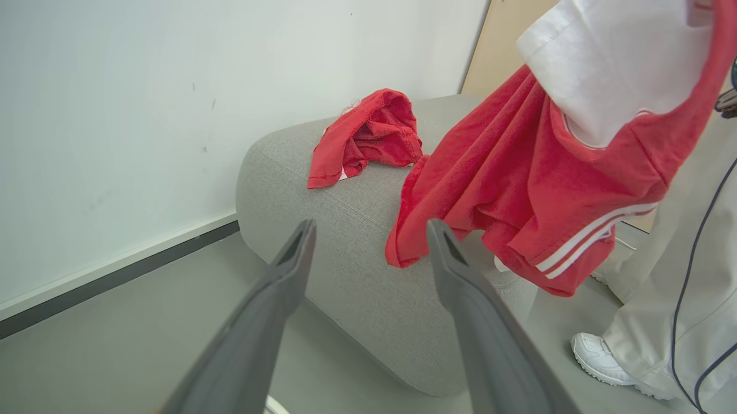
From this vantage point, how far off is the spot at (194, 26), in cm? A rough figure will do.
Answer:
about 47 cm
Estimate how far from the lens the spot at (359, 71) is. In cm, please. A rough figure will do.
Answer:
about 84 cm
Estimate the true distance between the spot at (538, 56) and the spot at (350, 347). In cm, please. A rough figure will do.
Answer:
about 56 cm
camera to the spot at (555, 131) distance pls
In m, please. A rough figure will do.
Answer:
about 0.21 m
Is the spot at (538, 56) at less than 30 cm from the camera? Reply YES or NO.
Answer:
YES
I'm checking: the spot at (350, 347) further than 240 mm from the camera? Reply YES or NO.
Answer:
YES
